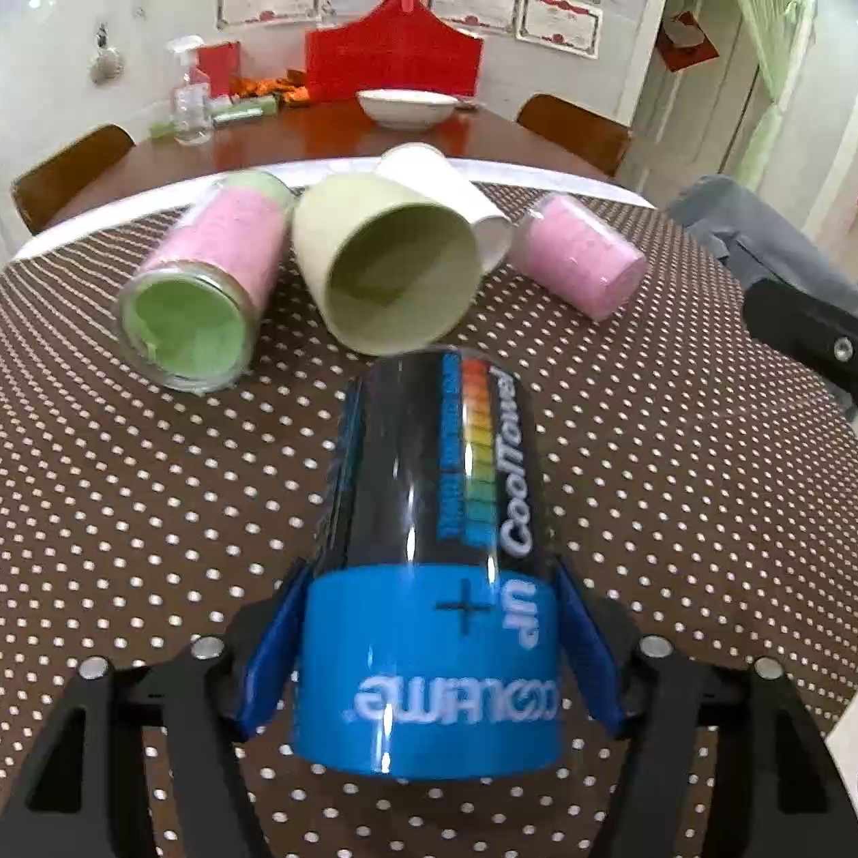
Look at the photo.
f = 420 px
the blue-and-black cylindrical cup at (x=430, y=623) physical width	53 millimeters
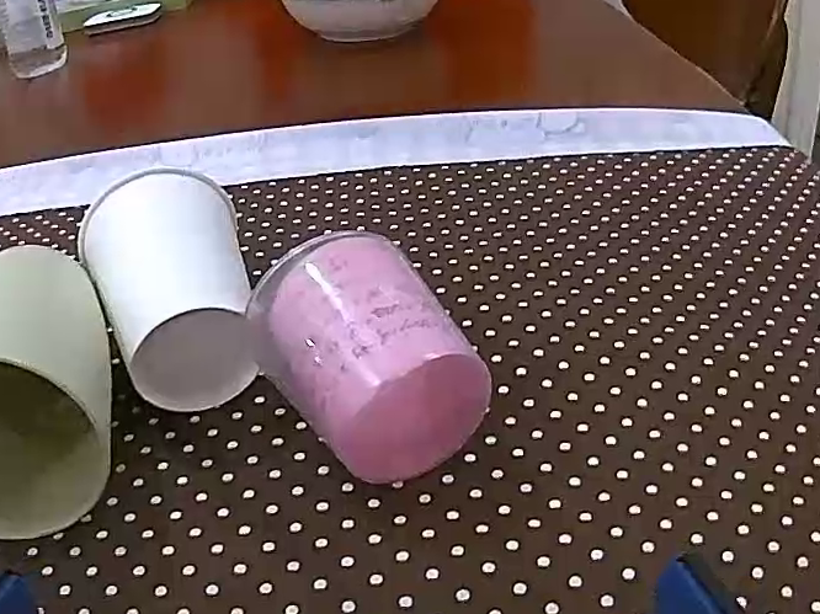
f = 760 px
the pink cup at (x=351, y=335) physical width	57 millimeters
